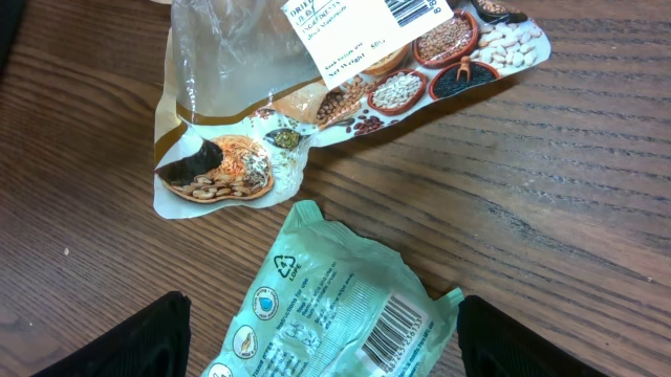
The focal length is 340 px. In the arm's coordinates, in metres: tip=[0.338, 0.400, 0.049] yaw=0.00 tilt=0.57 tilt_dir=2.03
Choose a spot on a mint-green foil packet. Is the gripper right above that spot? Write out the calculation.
Mint-green foil packet: pixel (330, 298)
Where the gripper would land: (356, 287)
Error right in the image ≈ -0.009 m
Error up in the image ≈ -0.004 m
Image right, in the arm's axes = (cos(yaw), sin(yaw)) = (cos(0.00), sin(0.00)) = (1.000, 0.000)
Image up, in the arm's axes = (-sin(yaw), cos(yaw)) = (0.000, 1.000)
Move = error right * image right + error up * image up = -0.009 * (1.000, 0.000) + (-0.004) * (0.000, 1.000) = (-0.009, -0.004) m
Goal = tip + move = (0.338, 0.400) + (-0.009, -0.004) = (0.329, 0.396) m
Distance to move = sqrt((-0.009)^2 + (-0.004)^2) = 0.010 m
Lined up (within 0.02 m)? 0.010 < 0.02, so yes
